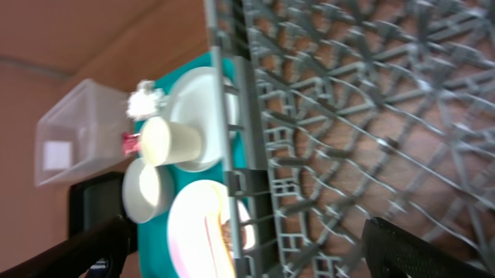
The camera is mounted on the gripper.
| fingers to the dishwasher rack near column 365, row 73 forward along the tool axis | 23 centimeters |
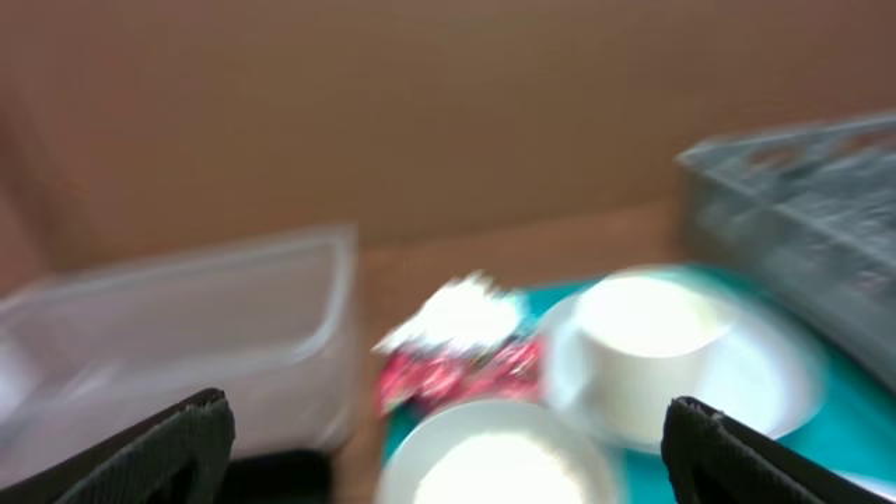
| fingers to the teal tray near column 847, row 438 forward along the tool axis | 12 centimeters |
